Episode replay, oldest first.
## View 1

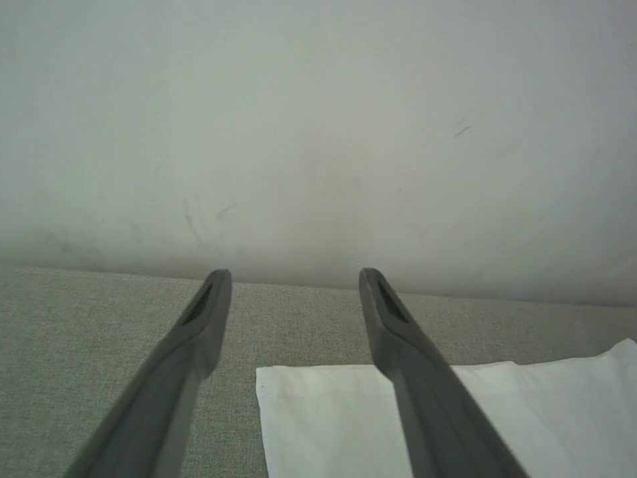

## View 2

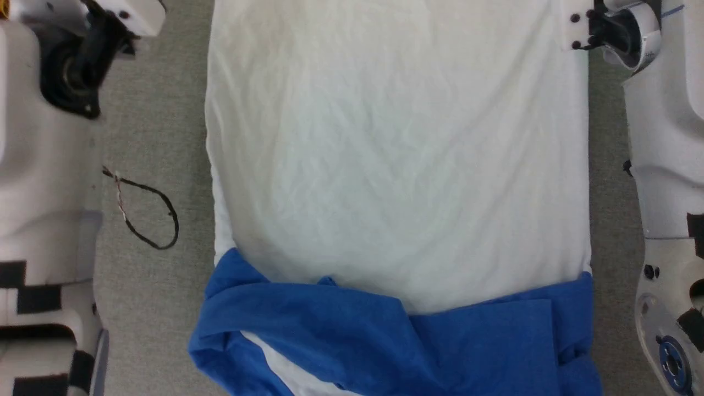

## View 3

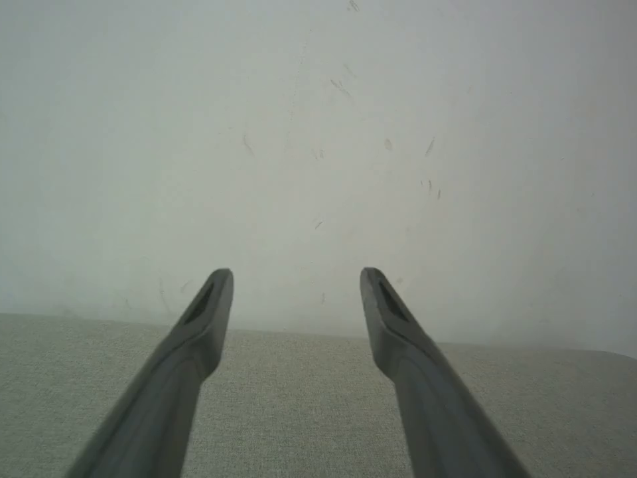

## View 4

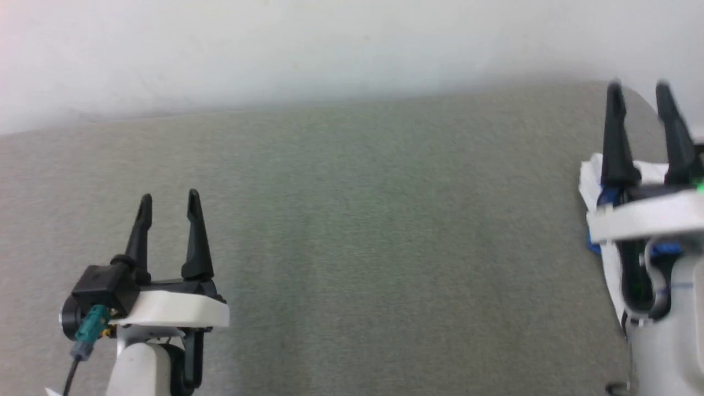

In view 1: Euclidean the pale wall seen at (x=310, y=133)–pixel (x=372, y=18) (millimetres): 90
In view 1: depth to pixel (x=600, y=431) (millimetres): 225
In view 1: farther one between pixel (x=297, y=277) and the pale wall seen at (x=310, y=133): pixel (x=297, y=277)
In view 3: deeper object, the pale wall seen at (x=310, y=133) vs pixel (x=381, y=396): pale wall seen at (x=310, y=133)
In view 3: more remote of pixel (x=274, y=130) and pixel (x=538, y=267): pixel (x=538, y=267)
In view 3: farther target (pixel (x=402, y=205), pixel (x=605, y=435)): pixel (x=402, y=205)
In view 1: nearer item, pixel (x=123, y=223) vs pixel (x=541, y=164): pixel (x=541, y=164)
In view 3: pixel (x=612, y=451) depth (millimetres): 263
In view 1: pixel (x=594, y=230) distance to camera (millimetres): 348
